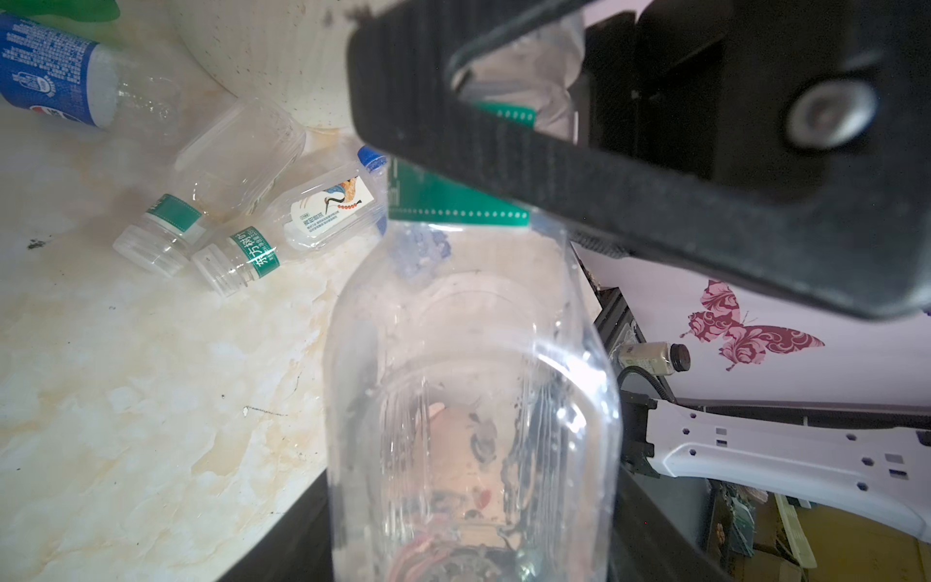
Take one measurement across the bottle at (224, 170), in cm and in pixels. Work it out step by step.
Real size ≈ 19.4 cm
Opposite edges: (142, 267), (279, 107)
Size in the image = √((279 − 142)² + (267 − 107)²) = 211 px
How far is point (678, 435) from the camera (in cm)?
33.0
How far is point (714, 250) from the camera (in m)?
0.043
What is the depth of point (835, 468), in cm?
26.4
